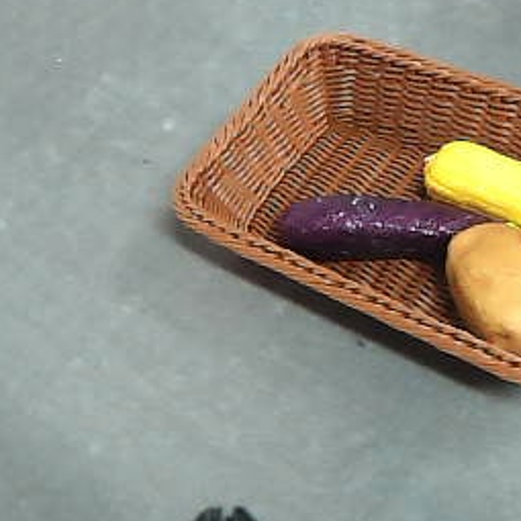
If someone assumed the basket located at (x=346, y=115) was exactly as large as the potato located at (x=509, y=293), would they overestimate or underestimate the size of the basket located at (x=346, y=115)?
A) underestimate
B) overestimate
A)
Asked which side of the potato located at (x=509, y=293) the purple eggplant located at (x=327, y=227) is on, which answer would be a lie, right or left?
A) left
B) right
B)
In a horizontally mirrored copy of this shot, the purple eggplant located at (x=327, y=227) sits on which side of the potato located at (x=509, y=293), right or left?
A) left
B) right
B)
